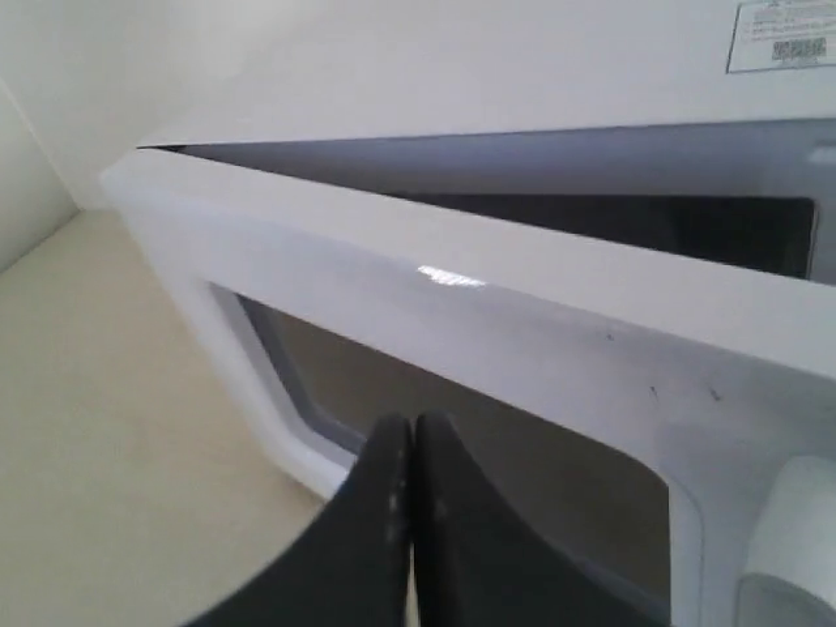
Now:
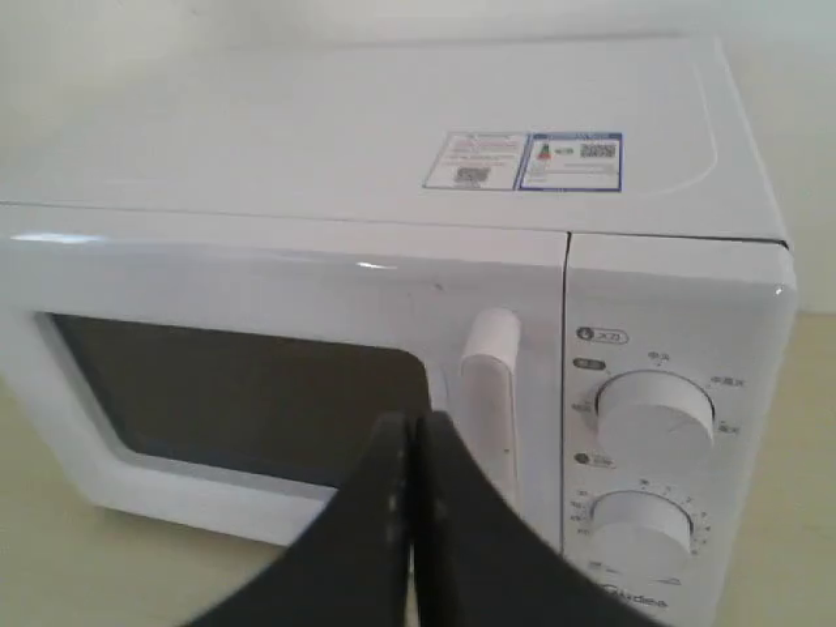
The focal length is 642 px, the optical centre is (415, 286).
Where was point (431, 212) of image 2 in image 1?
[749, 105]
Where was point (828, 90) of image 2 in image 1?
out of view
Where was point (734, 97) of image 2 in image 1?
out of view
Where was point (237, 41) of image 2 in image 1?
out of view
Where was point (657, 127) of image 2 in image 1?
out of view
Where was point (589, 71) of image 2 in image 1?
out of view
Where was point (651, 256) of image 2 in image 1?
out of view
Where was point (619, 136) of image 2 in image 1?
out of view
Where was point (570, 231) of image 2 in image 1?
out of view
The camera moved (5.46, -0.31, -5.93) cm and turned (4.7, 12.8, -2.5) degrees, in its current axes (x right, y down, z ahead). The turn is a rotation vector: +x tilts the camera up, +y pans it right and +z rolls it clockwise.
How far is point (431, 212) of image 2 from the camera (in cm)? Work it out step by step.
In image 1: (749, 105)
Lens distortion: small
Corrected for the turn = (749, 105) rotated by (-4.7, -12.8, 2.5) degrees = (585, 184)
Parallax in x = 585 - 431 = 154 px
Pixels from centre = 585 - 415 = 170 px
Depth = (focal length * move right - pixels from centre * move ahead) / parallax = (642 * 5.46 - 170 * (-5.93)) / 154 = (3505.32 - (-1008.1)) / 154 = 4513.42 / 154 = 29.3 cm
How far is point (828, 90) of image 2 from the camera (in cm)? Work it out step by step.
In image 1: out of view, so can't triangulate
Depth by eye ≈ 47.5 cm
